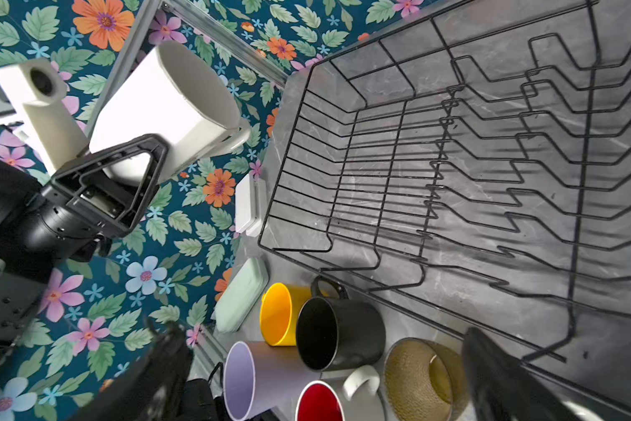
The lateral and vertical move bringing the gripper in line with the white ceramic mug at column 344, row 406 is 26 millimetres to the right and 263 millimetres down.
The arm's lateral step to align the jaws with the dish rack at column 483, row 189 is 205 millimetres to the right.
Looking through the camera, the dish rack at column 483, row 189 is about 352 millimetres away.
The white ceramic mug at column 344, row 406 is at a depth of 313 millimetres.
